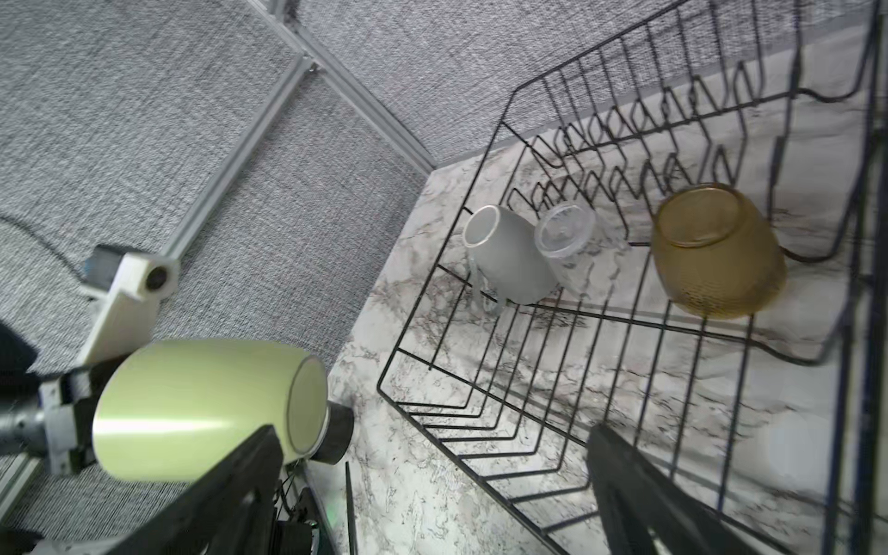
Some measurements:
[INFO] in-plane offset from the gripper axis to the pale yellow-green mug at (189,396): left 13.3 centimetres and down 4.5 centimetres
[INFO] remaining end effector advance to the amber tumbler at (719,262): 11.9 centimetres
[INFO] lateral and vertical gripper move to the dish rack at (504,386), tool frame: right 8.7 centimetres and down 20.5 centimetres
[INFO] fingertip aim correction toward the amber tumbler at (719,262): right 18.4 centimetres and up 0.2 centimetres
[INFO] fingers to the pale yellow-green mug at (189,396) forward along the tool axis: 5.8 centimetres
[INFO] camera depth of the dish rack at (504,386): 38.5 centimetres
